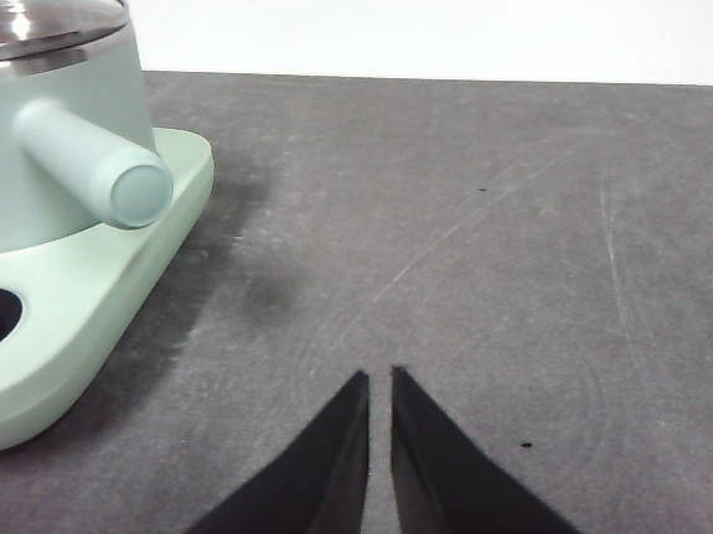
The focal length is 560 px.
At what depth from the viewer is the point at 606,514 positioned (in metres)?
0.221

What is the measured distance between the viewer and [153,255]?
29.1cm

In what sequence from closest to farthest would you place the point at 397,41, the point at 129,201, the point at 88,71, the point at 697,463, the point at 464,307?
the point at 129,201 → the point at 697,463 → the point at 88,71 → the point at 464,307 → the point at 397,41

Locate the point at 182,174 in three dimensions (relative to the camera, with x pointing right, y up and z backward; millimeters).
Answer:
(-105, 56, -342)

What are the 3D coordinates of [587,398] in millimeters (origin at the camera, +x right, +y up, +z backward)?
(112, -64, -269)

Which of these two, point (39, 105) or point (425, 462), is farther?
point (39, 105)

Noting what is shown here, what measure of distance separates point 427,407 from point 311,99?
56.1 centimetres

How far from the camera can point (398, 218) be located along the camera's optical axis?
1.342 feet

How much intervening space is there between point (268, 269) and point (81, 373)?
0.140 m

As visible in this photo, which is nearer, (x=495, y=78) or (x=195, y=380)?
(x=195, y=380)

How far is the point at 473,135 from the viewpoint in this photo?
53.7cm

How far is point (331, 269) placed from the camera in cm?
35.6

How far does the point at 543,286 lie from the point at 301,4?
48.1 cm

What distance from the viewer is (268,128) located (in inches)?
21.59

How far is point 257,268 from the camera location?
35.7 centimetres

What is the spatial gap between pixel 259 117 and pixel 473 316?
1.161 feet

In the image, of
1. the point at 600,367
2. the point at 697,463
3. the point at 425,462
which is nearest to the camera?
the point at 425,462

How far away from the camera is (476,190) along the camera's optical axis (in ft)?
1.457

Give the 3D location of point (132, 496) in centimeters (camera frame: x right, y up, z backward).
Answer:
(-8.9, -9.2, -23.0)

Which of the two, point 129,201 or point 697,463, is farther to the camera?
point 697,463

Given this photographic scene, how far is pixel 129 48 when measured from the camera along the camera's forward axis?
292 mm

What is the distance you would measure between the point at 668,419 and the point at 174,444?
22.5 centimetres

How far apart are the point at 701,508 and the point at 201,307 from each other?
0.261m
